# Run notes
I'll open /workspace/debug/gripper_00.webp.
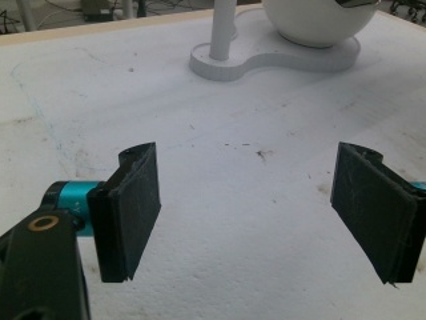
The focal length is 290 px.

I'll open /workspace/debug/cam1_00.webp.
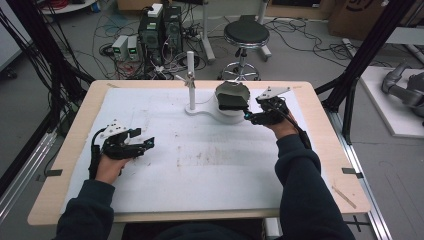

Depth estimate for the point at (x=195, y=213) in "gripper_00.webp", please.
17 cm
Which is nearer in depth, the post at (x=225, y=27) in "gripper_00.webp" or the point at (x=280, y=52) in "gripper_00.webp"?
the post at (x=225, y=27) in "gripper_00.webp"
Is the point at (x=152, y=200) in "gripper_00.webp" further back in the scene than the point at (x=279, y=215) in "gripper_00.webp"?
nope
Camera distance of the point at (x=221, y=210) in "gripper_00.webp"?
17 cm
